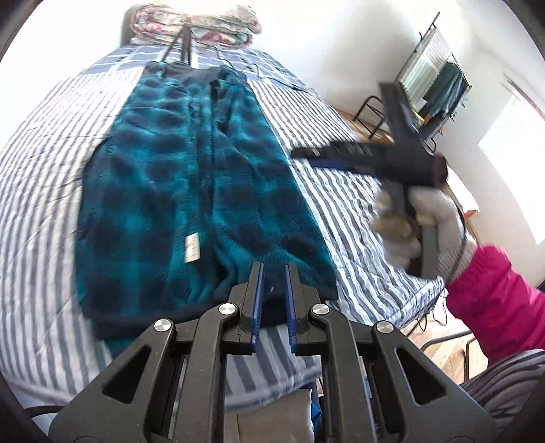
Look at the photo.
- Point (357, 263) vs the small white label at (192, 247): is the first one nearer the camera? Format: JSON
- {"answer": false}
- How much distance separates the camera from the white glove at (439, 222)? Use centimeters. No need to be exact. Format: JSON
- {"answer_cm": 13}
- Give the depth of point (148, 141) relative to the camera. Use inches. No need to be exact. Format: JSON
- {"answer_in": 9}
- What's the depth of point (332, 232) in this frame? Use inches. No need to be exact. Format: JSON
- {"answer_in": 13}
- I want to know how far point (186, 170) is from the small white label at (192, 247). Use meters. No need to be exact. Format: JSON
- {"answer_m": 0.11}
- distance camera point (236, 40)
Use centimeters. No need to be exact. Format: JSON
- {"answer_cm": 89}
